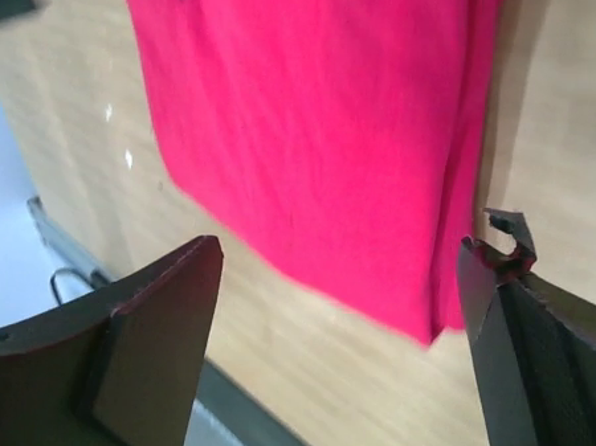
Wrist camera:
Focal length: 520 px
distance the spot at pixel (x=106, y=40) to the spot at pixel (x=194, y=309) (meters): 0.318
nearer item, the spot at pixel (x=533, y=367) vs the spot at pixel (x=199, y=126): spot at pixel (x=533, y=367)
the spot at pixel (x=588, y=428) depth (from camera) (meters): 0.070
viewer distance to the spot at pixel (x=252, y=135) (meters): 0.246
